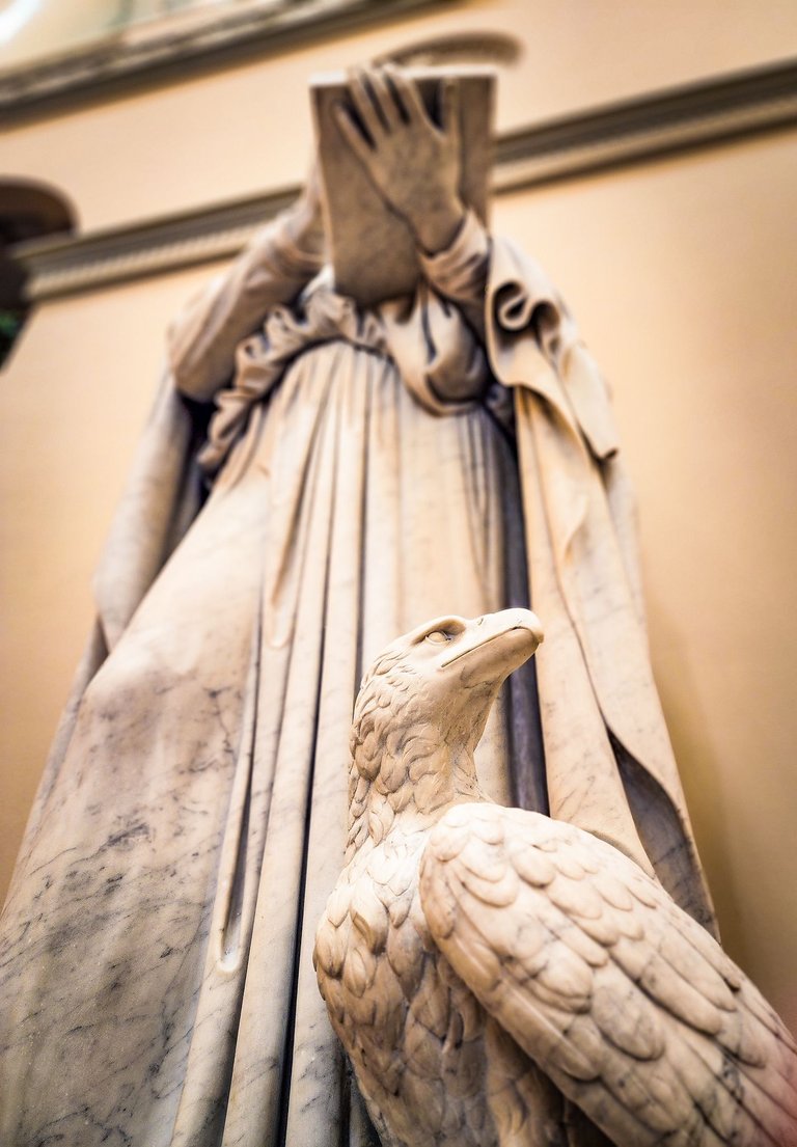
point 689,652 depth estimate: 188 centimeters
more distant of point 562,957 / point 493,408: point 493,408
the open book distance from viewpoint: 188 centimeters
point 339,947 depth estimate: 121 centimeters
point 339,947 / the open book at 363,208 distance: 113 centimeters
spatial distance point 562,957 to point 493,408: 93 centimeters
